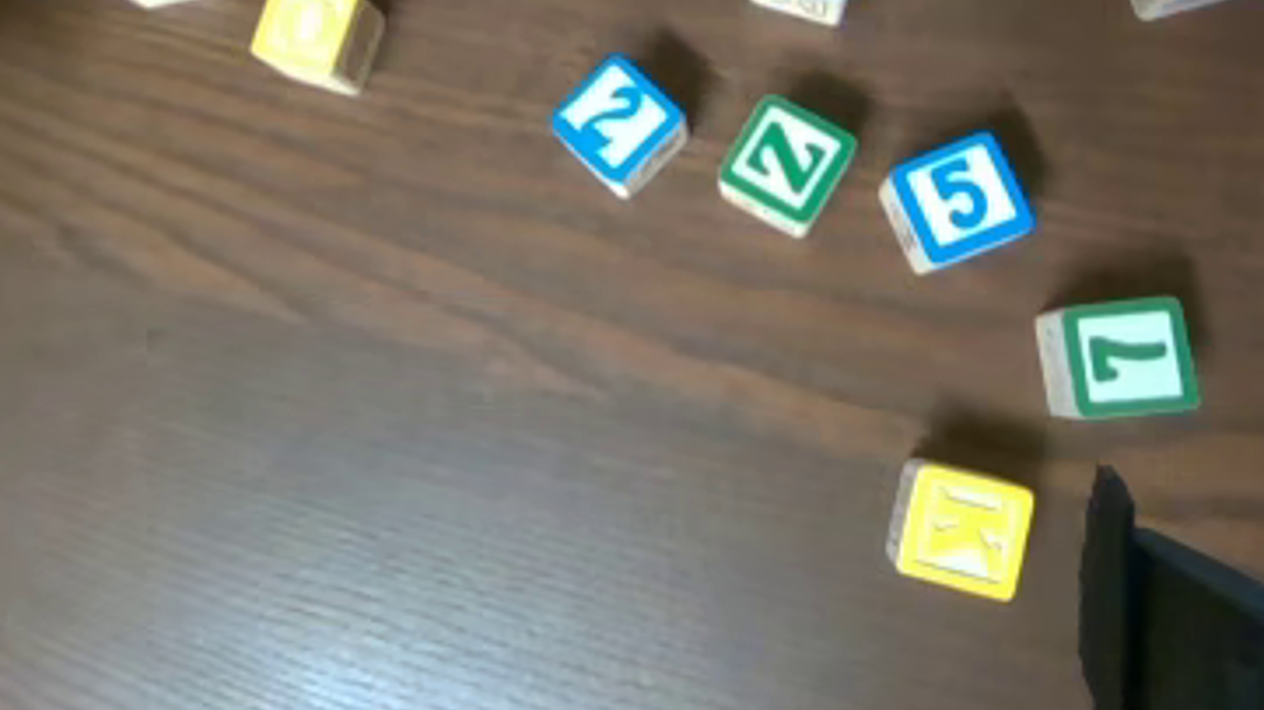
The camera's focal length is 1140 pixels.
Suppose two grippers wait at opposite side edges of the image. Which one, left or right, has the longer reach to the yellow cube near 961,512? left
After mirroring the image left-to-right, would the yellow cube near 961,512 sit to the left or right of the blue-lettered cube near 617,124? left
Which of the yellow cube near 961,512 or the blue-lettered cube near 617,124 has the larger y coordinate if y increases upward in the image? the blue-lettered cube
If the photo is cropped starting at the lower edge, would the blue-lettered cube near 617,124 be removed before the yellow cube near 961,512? no
